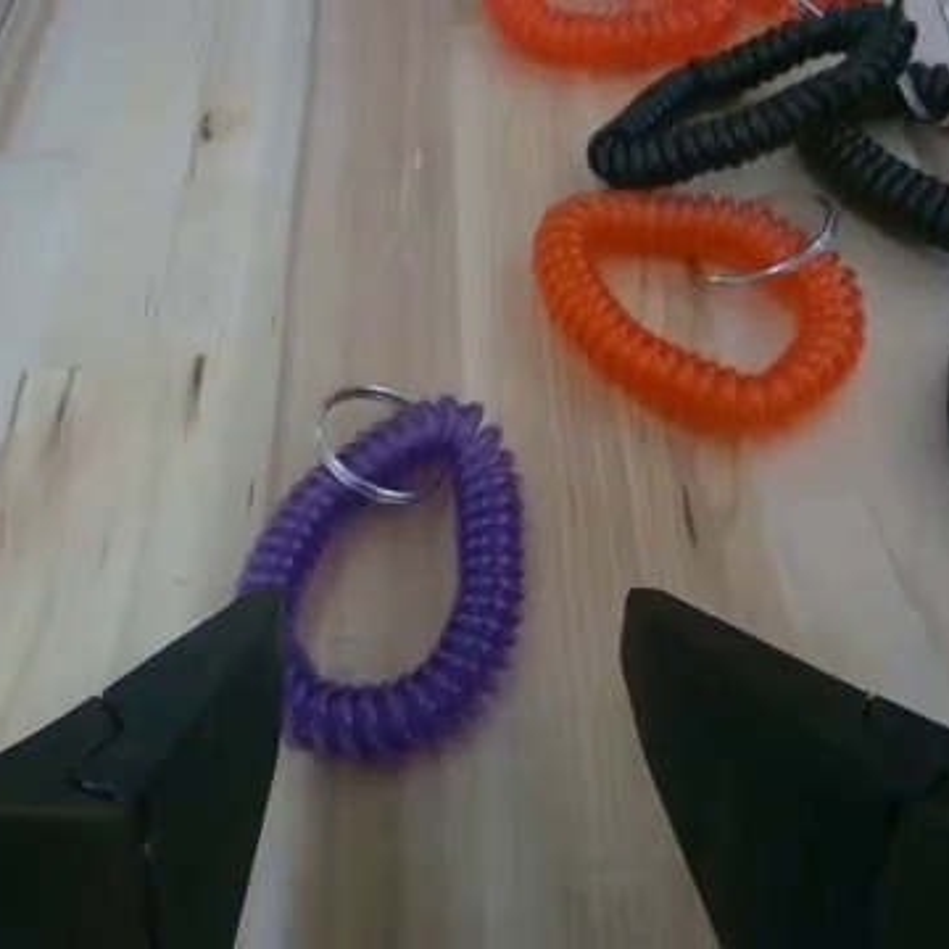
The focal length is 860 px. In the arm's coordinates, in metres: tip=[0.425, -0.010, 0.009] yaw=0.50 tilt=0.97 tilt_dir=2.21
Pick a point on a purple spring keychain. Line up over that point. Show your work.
Purple spring keychain: pixel (404, 565)
Spot straight below the gripper: (474, 670)
Error right in the picture: about -0.010 m
Error up in the picture: about 0.021 m
Picture right, in the arm's axes = (cos(yaw), sin(yaw)) = (cos(0.50), sin(0.50)) = (0.878, 0.479)
Picture up, in the arm's axes = (-sin(yaw), cos(yaw)) = (-0.479, 0.878)
Move = error right * picture right + error up * picture up = -0.010 * (0.878, 0.479) + 0.021 * (-0.479, 0.878) = (-0.019, 0.014) m
Target = tip + move = (0.425, -0.010) + (-0.019, 0.014) = (0.406, 0.004) m
Distance to move = sqrt((-0.019)^2 + 0.014^2) = 0.024 m
Lined up already (within 0.02 m)? 0.024 >= 0.02, so no
